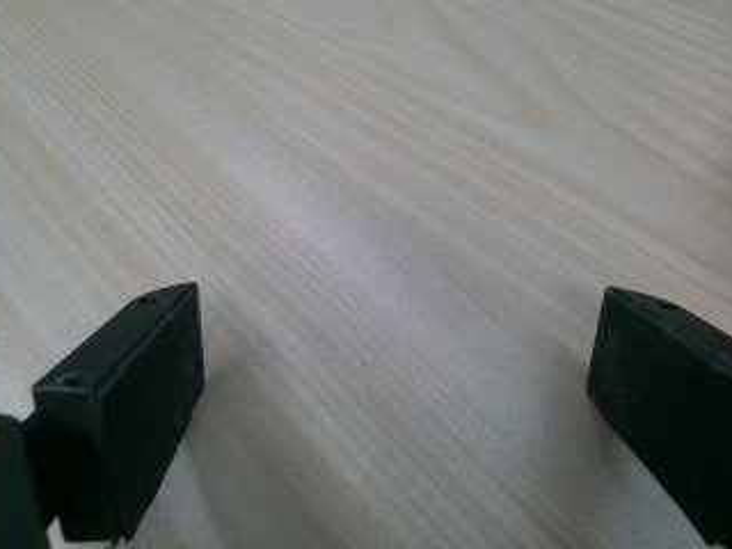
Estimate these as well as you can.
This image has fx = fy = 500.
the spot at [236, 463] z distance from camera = 9 cm
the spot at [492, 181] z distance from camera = 13 cm
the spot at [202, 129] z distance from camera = 14 cm
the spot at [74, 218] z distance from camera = 12 cm
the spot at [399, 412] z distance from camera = 10 cm
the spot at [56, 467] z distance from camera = 5 cm
